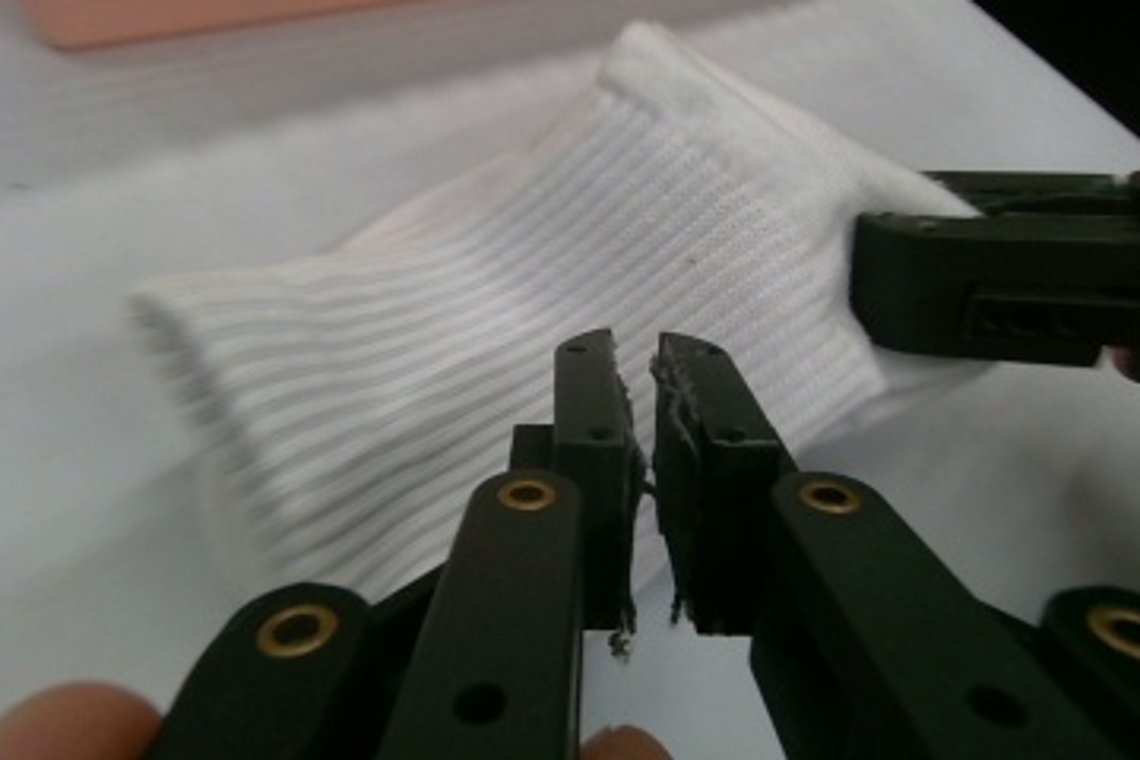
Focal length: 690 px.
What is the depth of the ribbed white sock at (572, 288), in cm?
10.3
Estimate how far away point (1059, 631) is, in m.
0.06
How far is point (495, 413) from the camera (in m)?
0.11
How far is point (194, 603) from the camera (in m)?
0.11
